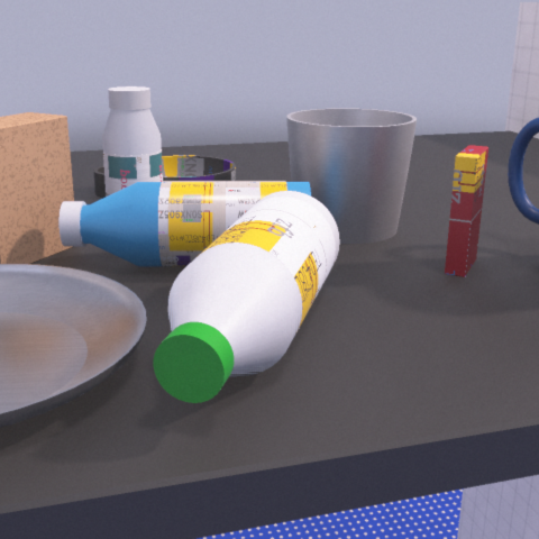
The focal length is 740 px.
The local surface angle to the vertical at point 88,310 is 68 deg.
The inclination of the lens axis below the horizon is 20 deg.
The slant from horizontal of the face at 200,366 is 90 deg.
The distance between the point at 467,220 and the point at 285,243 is 15.8 cm.
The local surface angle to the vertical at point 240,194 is 59 deg.
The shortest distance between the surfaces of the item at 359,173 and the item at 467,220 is 5.1 cm.
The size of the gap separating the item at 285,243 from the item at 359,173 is 8.9 cm.
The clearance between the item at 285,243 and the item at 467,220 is 7.9 cm.
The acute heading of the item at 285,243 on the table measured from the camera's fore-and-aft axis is 14 deg.
